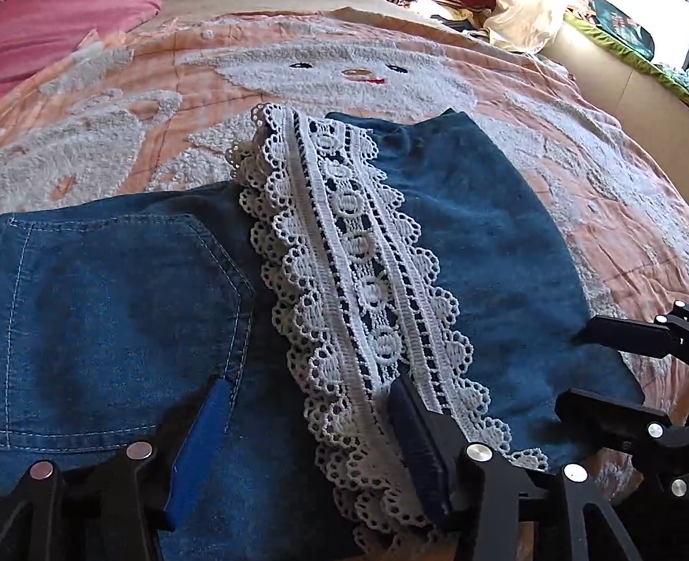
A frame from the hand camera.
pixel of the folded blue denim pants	(97, 329)
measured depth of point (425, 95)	31.4 cm
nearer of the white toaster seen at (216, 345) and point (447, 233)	Can't see any white toaster
